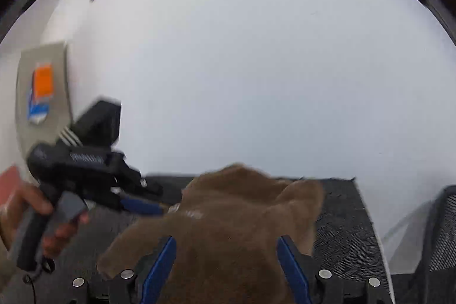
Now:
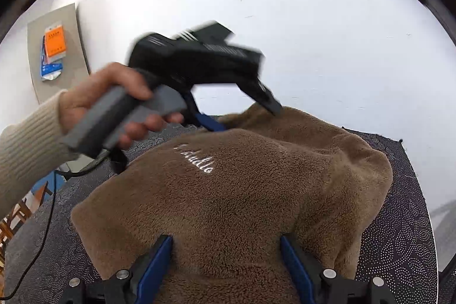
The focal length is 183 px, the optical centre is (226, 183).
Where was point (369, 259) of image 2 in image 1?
hidden
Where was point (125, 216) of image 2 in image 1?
hidden
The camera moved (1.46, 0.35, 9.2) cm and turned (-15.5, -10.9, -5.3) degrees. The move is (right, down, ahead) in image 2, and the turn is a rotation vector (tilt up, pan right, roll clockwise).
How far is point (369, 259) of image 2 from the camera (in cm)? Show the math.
In image 1: hidden, so can't triangulate
Depth ≈ 14.0 cm
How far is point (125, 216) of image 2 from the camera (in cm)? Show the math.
In image 1: hidden, so can't triangulate
Depth ≈ 12.6 cm
